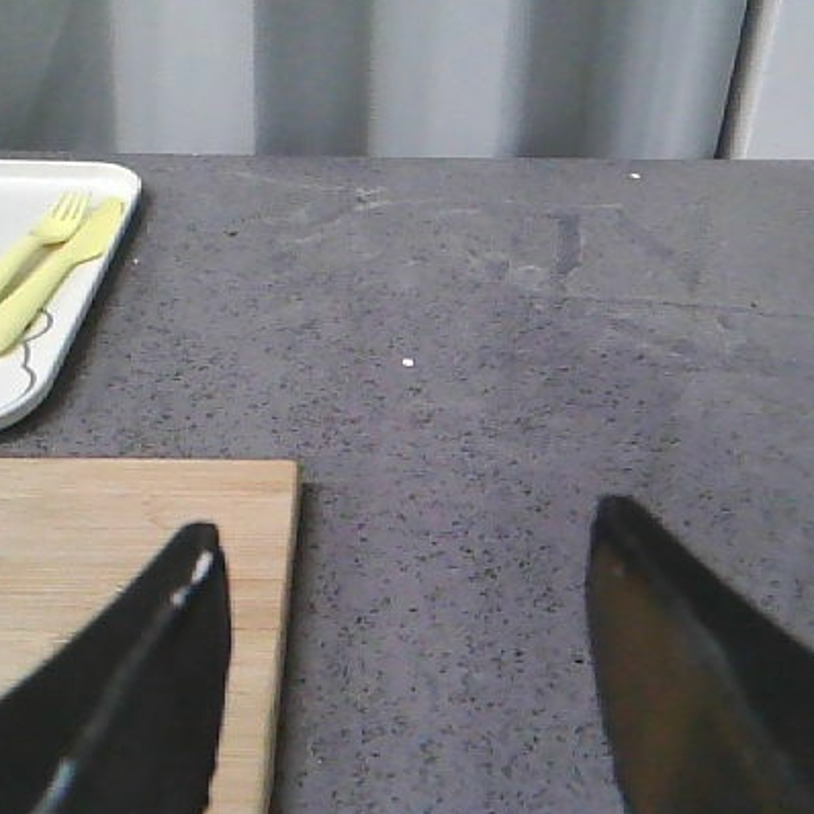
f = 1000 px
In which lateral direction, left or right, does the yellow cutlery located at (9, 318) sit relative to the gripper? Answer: Left, as far as I can tell.
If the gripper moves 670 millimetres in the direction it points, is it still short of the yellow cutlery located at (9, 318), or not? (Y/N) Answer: N.
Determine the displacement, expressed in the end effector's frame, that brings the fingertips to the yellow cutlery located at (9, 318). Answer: It's 196 millimetres left, 107 millimetres down and 364 millimetres forward.
